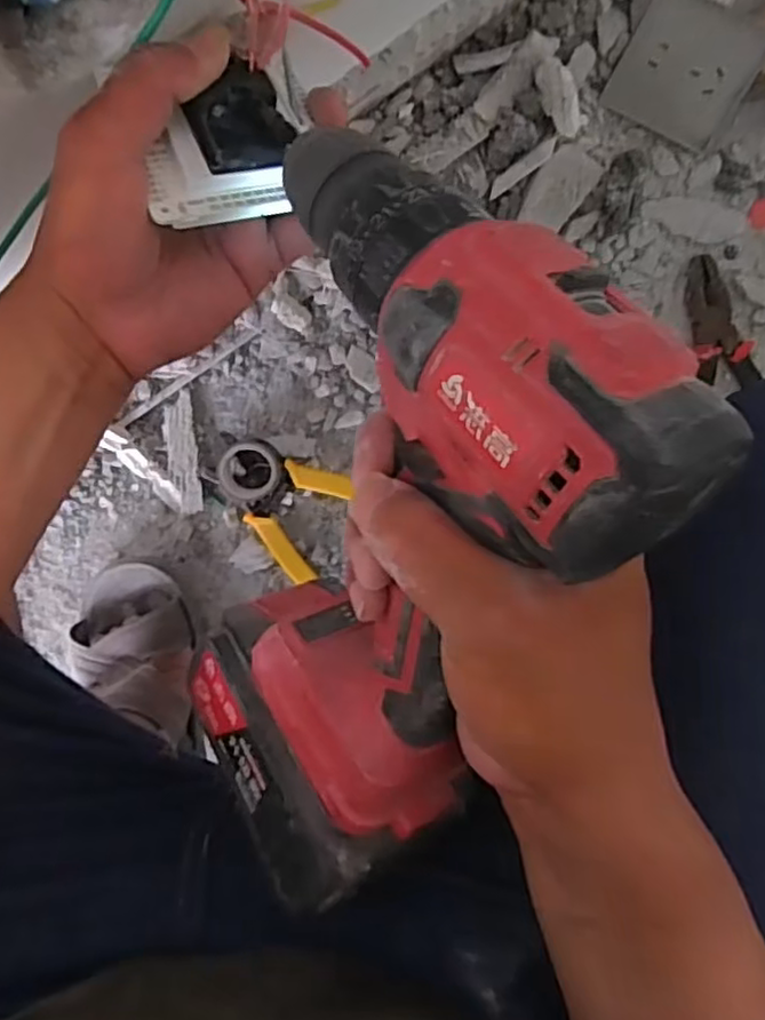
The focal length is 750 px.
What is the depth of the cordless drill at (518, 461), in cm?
26.7
